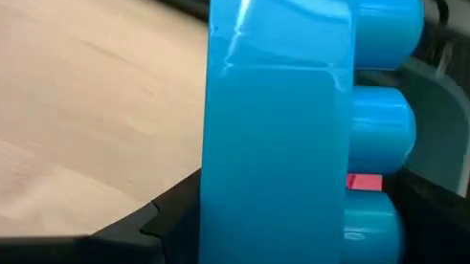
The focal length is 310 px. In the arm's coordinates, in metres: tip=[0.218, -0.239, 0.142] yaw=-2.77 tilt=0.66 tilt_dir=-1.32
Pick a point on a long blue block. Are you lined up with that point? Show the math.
Long blue block: pixel (281, 121)
Spot straight below the gripper: (303, 173)
Gap right in the picture ≈ -0.012 m
Gap up in the picture ≈ 0.007 m
Picture right, in the arm's axes = (cos(yaw), sin(yaw)) = (cos(-2.77), sin(-2.77)) = (-0.932, -0.363)
Picture up, in the arm's axes = (-sin(yaw), cos(yaw)) = (0.363, -0.932)
Move = gap right × picture right + gap up × picture up = -0.012 × (-0.932, -0.363) + 0.007 × (0.363, -0.932) = (0.014, -0.002) m
Goal = tip + move = (0.218, -0.239) + (0.014, -0.002) = (0.232, -0.241) m
Distance to move = √(0.014² + (-0.002)²) = 0.014 m
Lined up (within 0.02 m)? 0.014 < 0.02, so yes
